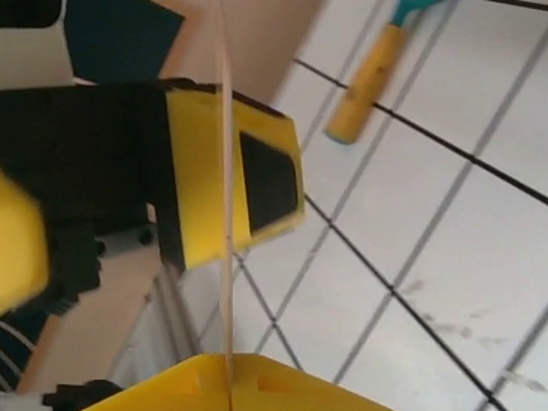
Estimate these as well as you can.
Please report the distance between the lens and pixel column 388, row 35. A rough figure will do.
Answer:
463 millimetres
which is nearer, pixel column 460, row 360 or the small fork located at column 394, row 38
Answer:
pixel column 460, row 360
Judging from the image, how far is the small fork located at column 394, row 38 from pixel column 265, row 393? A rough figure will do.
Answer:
425 millimetres
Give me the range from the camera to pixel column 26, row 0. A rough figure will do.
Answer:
169 millimetres
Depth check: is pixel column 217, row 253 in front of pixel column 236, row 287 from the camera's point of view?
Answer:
yes
